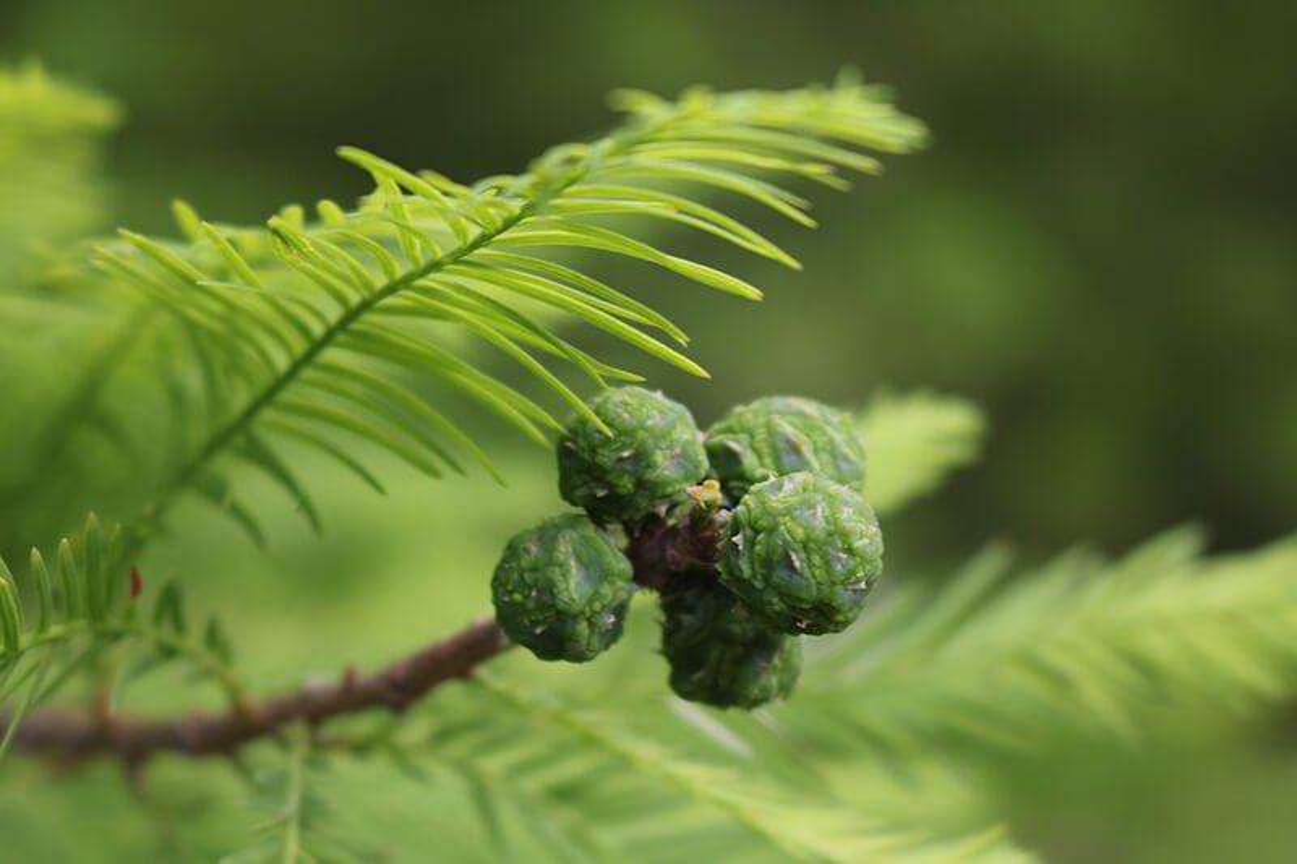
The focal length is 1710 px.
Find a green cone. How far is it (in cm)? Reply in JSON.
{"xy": [801, 553], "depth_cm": 17.7}
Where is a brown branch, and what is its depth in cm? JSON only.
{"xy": [266, 710], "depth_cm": 21.9}
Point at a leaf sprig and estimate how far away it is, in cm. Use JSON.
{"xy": [462, 274], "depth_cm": 18.0}
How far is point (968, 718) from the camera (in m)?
0.255
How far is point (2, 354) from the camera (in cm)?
22.5
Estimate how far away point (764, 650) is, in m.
0.196
